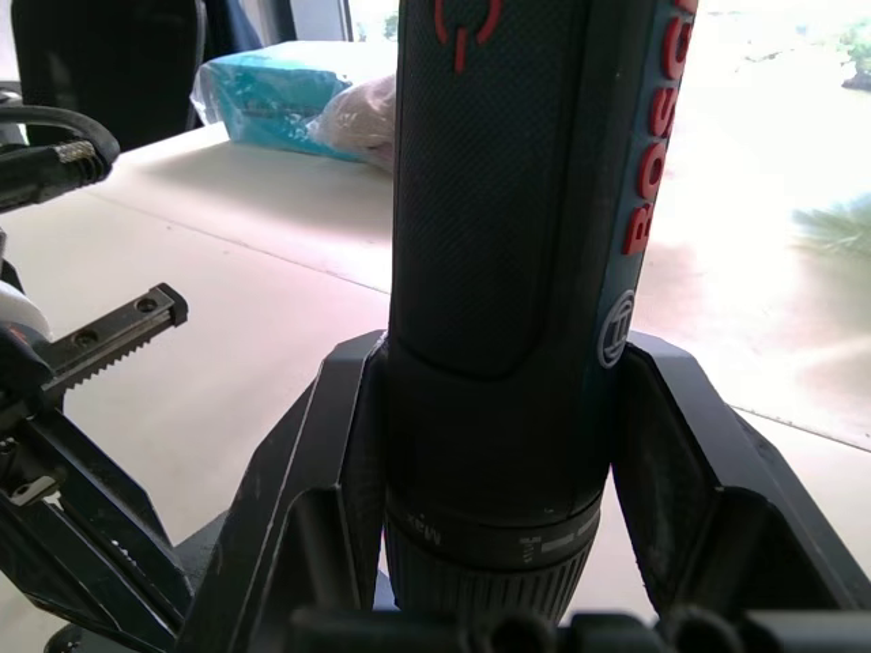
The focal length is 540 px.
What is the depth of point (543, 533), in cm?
7.8
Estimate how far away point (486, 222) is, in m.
0.062
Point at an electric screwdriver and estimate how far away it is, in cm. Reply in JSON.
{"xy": [536, 108], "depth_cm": 5.6}
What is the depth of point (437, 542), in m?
0.082
